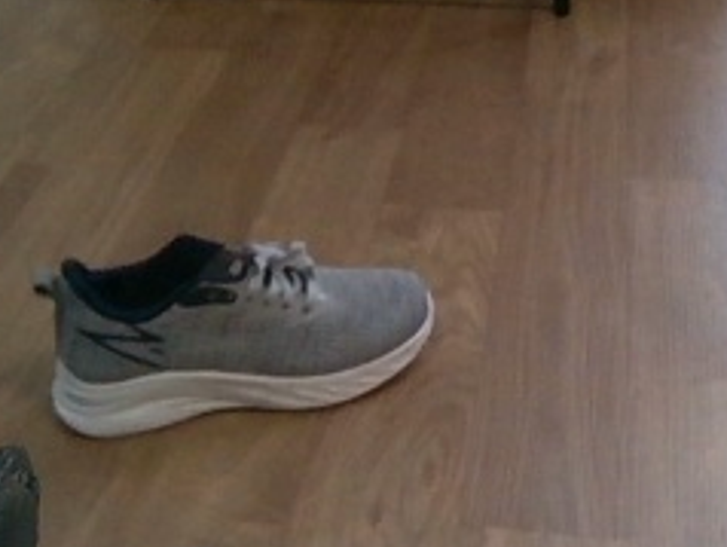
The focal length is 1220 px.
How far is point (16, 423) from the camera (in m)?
0.852
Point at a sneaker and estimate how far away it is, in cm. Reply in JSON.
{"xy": [193, 328], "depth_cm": 80.6}
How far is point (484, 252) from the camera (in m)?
1.029
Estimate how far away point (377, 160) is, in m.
1.165
